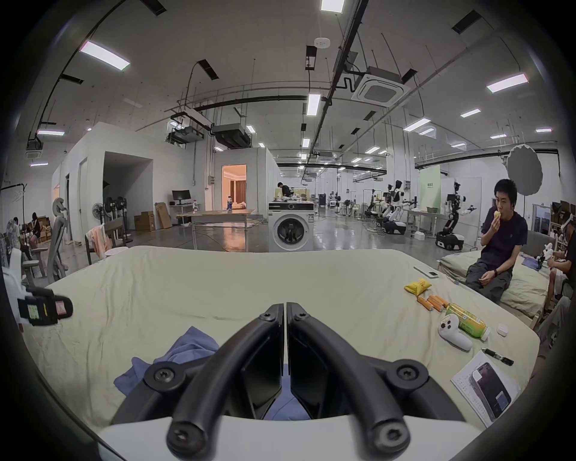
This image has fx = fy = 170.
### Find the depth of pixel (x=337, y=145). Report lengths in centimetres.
826.8

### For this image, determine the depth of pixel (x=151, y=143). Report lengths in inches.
151.1

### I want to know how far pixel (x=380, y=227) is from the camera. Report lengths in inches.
210.3

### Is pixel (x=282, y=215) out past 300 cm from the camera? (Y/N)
N

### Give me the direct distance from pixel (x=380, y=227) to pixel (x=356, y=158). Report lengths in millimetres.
4244

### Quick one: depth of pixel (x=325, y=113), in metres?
4.394

